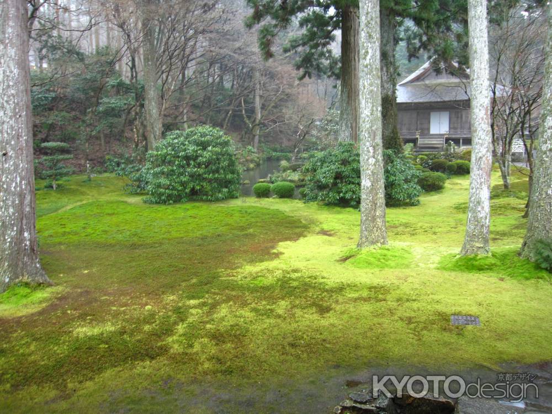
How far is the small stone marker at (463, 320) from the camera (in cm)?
466.4
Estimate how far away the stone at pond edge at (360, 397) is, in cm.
336.9
